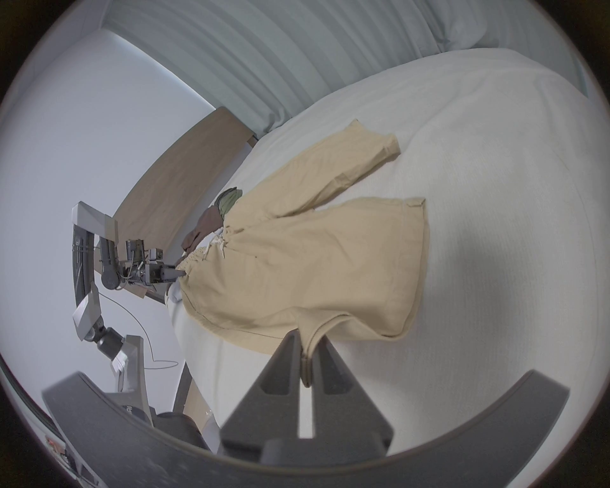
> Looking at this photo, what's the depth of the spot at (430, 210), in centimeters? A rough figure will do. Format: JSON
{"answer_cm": 13}
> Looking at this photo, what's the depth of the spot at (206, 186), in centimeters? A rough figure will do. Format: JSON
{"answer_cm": 100}
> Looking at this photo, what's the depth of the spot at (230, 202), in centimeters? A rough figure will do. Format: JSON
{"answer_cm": 57}
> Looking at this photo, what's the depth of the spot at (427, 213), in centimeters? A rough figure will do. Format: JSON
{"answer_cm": 13}
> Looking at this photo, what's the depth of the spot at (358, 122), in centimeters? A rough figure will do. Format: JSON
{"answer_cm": 32}
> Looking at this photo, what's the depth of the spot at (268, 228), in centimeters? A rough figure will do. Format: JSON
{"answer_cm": 26}
